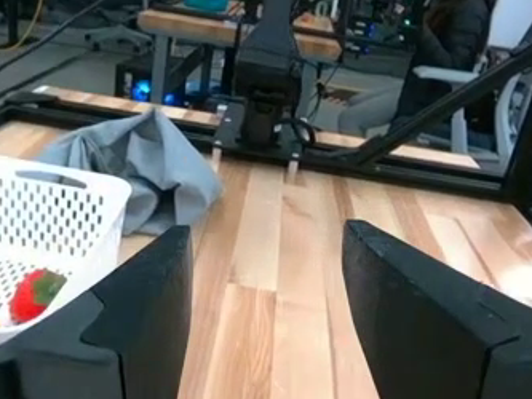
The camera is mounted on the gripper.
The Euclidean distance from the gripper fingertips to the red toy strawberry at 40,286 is 30 centimetres.
